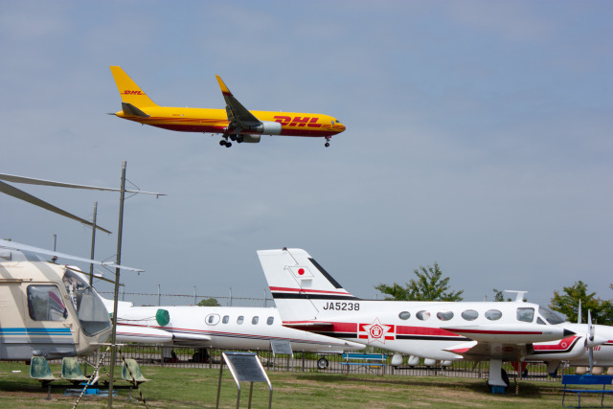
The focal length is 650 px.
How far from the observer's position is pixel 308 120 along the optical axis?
37250 millimetres

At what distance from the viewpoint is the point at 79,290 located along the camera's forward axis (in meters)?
15.3

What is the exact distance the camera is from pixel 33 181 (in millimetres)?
12375

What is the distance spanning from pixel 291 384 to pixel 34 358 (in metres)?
7.89

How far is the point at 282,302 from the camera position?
22.6 metres

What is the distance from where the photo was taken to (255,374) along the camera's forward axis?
35.3ft

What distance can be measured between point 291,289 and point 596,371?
12467 millimetres

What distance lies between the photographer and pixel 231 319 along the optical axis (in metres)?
28.5

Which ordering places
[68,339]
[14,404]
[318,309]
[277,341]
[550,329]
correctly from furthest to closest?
[277,341], [318,309], [550,329], [68,339], [14,404]

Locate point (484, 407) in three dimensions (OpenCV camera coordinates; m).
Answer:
(4.35, 4.98, 15.90)

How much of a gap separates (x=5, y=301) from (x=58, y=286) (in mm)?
1187

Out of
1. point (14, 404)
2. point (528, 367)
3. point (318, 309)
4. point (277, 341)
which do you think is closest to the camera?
point (14, 404)

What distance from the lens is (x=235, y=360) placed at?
1072cm

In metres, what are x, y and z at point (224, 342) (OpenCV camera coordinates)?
(-3.62, 6.10, 28.67)

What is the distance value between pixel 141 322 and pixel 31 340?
15.4 m

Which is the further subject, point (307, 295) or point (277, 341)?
point (277, 341)

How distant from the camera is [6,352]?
47.4 ft

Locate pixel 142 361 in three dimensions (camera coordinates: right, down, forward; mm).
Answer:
(-7363, 7041, 29078)

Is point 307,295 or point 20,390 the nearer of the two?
point 20,390

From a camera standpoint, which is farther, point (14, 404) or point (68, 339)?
point (68, 339)

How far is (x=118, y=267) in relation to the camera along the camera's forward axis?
38.3 ft

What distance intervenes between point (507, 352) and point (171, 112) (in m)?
20.7

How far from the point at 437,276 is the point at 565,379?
24.0 meters
